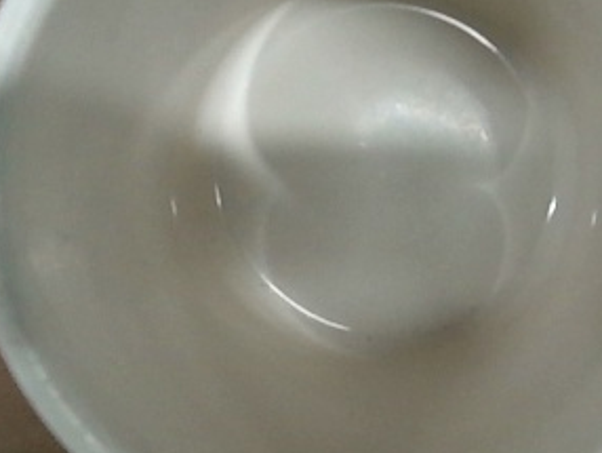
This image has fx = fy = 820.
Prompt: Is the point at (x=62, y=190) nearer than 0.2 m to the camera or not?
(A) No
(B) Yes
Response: B

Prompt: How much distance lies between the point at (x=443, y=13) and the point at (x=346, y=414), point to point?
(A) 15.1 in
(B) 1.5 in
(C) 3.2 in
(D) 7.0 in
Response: C

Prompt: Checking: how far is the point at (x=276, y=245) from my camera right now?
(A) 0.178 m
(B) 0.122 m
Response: A

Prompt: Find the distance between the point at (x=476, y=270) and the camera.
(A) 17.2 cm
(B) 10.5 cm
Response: A

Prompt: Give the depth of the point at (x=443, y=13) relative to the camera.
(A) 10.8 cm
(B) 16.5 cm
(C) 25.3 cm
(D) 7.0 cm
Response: B

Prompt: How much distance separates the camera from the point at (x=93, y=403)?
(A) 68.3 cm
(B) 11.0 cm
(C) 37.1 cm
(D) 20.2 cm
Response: B

